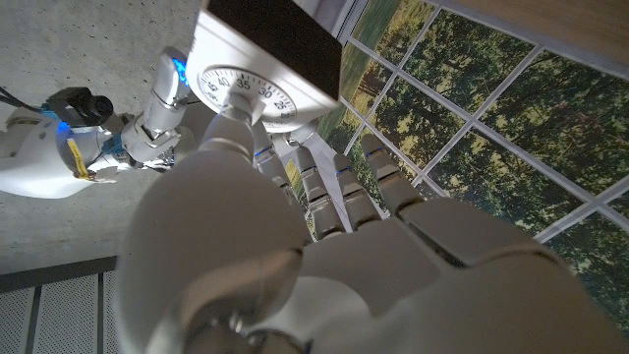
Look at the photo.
What distance is the point at (53, 262) from the camera at?
Answer:
about 102.0cm
So how far away from us is the point at (355, 154) in this picture?
Answer:
about 60.9cm
Determine whether the point at (431, 142) is located at a distance greater than 73cm from the camera.
Answer:
no
What is the depth value of the point at (99, 197)?
Answer:
about 95.0cm
